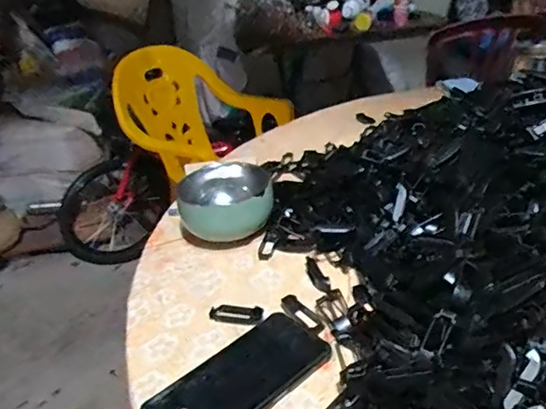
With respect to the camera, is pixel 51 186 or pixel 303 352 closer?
pixel 303 352

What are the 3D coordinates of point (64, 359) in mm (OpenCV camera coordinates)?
(-667, 495, 1541)

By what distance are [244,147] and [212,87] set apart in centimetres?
97.4

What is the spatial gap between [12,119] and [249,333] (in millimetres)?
2065

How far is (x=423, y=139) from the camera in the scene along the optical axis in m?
0.642

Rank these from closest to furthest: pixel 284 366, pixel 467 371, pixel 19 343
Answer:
pixel 467 371 → pixel 284 366 → pixel 19 343

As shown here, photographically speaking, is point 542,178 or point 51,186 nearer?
point 542,178

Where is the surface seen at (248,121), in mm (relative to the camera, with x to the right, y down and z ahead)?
(-116, -381, 2289)

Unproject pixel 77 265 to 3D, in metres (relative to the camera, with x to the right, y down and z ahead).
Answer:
(-0.810, 0.254, 2.019)

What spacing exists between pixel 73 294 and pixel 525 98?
171.7cm

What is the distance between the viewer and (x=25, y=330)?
5.493 feet

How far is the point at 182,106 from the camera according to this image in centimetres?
181.0

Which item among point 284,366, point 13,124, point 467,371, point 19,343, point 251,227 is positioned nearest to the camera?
point 467,371

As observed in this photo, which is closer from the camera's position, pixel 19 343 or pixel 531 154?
pixel 531 154

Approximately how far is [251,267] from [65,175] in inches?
74.12

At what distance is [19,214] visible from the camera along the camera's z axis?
213.0 cm

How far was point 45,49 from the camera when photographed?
2.197 meters

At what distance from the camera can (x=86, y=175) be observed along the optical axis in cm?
222.8

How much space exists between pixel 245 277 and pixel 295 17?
5.701 feet

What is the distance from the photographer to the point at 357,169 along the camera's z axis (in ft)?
2.067

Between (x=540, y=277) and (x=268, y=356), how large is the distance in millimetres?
238

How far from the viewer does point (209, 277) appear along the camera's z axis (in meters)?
0.573

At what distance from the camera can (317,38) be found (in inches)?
87.58
